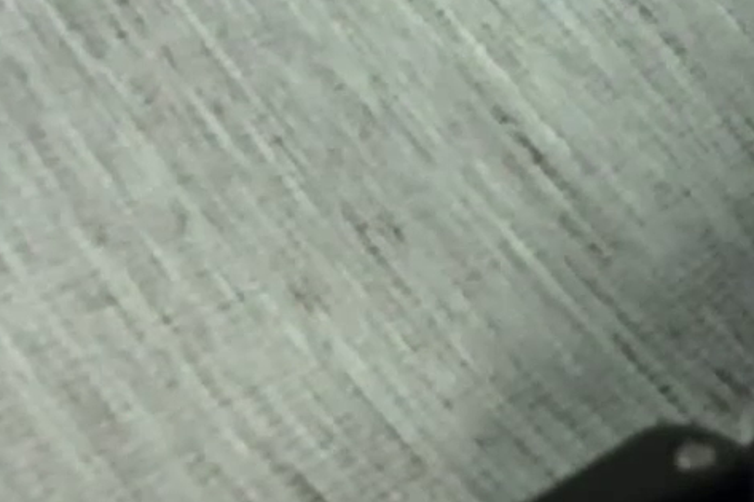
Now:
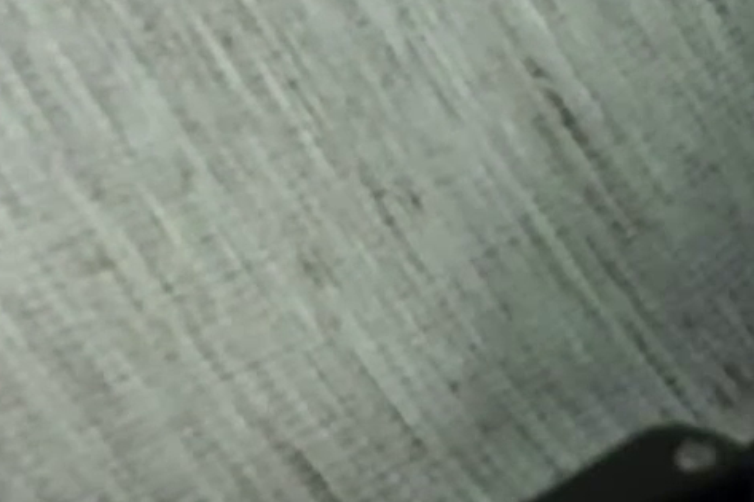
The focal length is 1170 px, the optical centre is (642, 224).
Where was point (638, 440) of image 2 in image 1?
on the gripper
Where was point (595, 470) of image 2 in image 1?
on the gripper
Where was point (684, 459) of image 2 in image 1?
on the gripper
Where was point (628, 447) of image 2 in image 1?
on the gripper
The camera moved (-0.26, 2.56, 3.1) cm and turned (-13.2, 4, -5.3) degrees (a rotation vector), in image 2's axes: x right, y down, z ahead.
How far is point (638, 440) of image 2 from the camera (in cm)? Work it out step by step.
Same point in image 1: it moves with the camera, so can't triangulate
Estimated depth ≈ 12.2 cm
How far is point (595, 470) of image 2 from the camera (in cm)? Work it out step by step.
Same point in image 1: it moves with the camera, so can't triangulate
Estimated depth ≈ 11.8 cm
